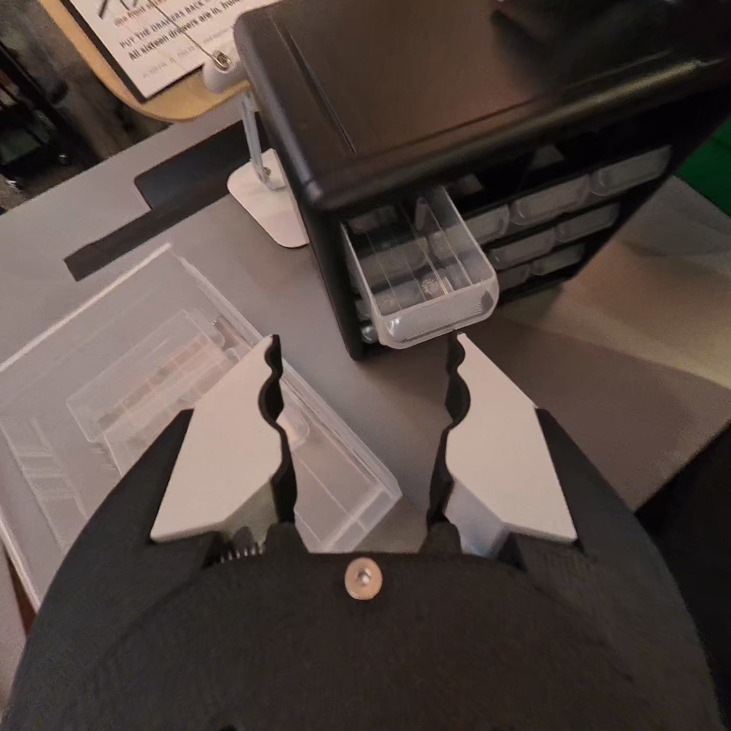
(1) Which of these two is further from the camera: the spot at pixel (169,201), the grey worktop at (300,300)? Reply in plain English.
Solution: For the spot at pixel (169,201) versus the grey worktop at (300,300), the deeper object is the spot at pixel (169,201).
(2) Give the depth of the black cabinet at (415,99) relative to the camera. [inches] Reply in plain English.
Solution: The depth of the black cabinet at (415,99) is 5.8 in.
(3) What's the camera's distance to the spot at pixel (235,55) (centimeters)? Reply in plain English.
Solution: Along the camera's viewing axis, the spot at pixel (235,55) is 23.1 cm out.
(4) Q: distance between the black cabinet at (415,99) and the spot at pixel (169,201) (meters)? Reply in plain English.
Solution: Measured point to point, the black cabinet at (415,99) and the spot at pixel (169,201) are 0.421 m apart.
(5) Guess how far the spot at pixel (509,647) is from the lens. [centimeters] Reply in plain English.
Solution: Looking through the camera, the spot at pixel (509,647) is about 4.2 cm away.
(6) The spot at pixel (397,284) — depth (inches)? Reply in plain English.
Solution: Seen from the camera, the spot at pixel (397,284) lies at a depth of 7.3 in.
